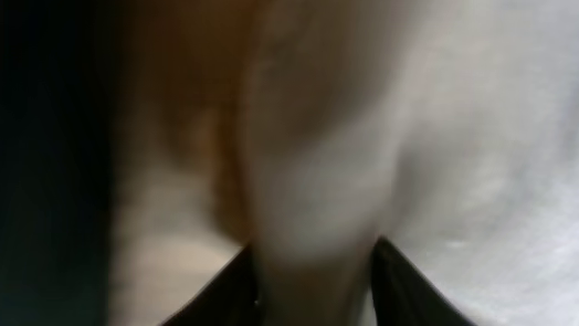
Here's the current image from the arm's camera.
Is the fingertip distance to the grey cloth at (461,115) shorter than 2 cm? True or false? false
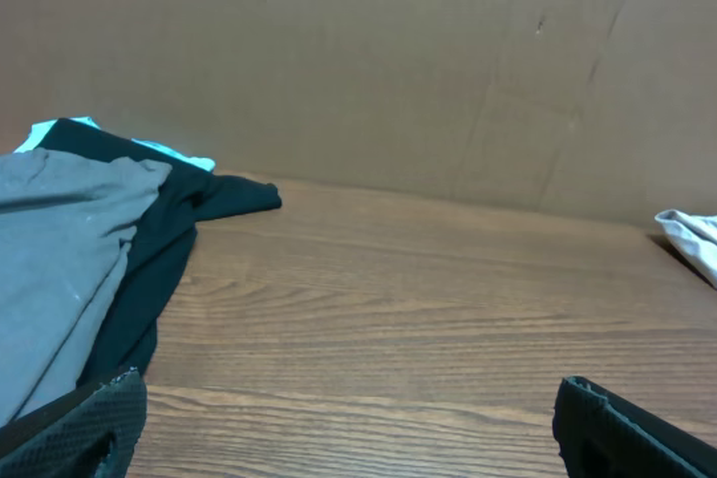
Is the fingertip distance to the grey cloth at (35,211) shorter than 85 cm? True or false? true
